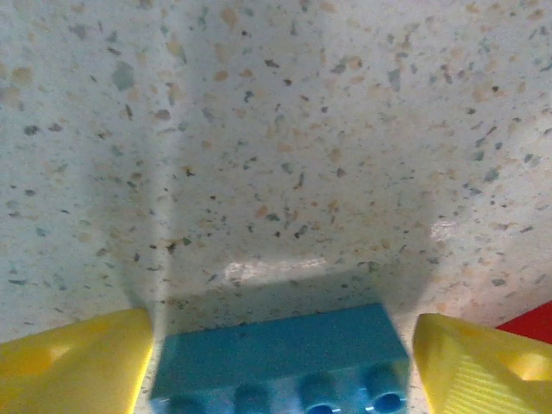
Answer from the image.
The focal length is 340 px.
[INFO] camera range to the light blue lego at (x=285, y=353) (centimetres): 8.5
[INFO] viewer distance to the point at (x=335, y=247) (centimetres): 8.6
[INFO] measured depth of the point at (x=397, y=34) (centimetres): 6.6
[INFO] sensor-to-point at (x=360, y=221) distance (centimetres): 8.3
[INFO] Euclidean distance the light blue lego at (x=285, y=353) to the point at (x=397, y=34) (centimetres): 7.6
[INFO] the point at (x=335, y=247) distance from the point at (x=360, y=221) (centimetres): 0.9
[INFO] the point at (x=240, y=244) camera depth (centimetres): 8.4
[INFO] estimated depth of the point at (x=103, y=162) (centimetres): 7.2
